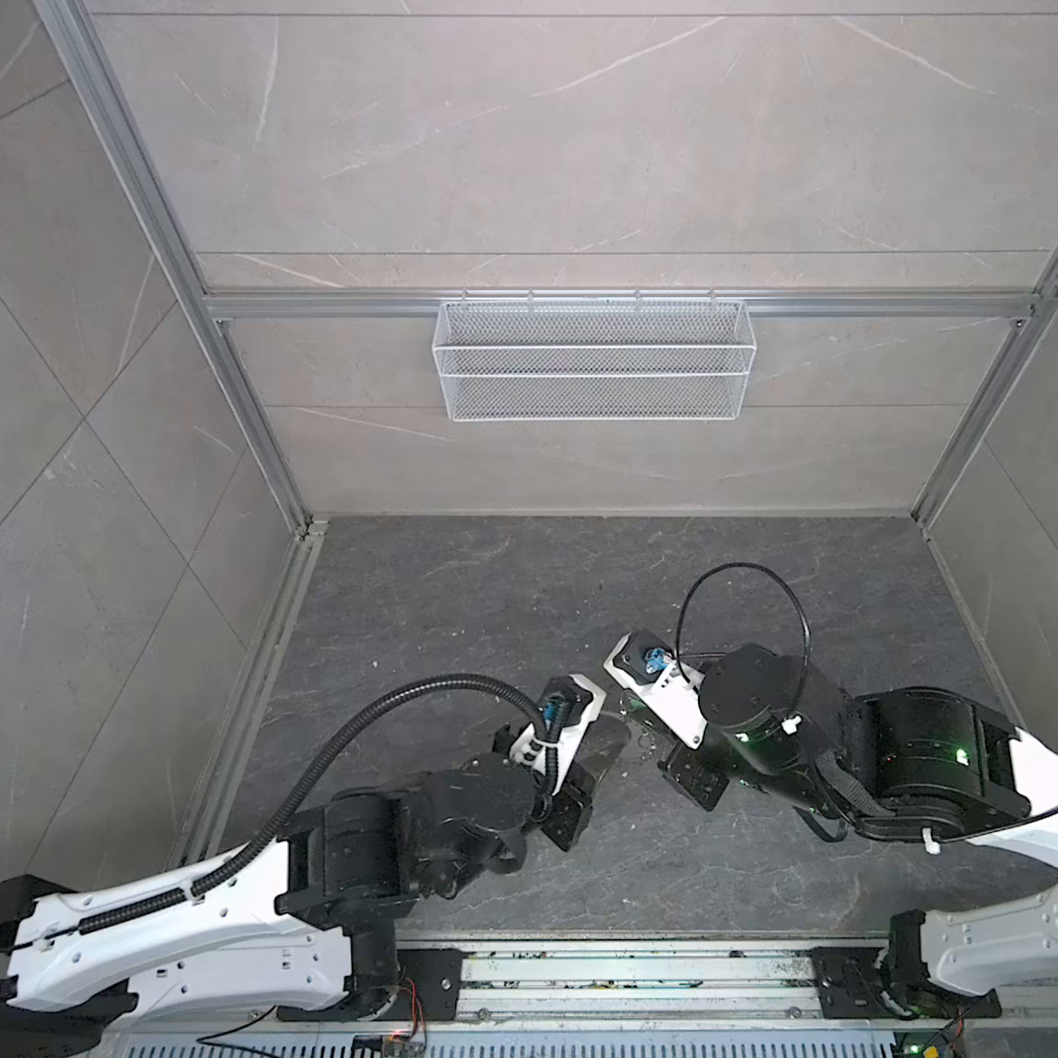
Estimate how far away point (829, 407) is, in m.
1.069
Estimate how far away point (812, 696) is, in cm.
36.7
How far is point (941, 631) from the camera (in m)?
1.084
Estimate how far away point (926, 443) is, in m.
1.148
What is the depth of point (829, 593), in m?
1.121
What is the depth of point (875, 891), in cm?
82.1
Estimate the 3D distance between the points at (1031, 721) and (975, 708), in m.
0.782
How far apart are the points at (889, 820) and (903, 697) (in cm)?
7.5
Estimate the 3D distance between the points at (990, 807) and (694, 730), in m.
0.195
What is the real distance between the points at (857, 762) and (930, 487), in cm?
98.5
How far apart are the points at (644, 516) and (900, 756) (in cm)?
87.2
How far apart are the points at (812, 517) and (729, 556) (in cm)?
20.6
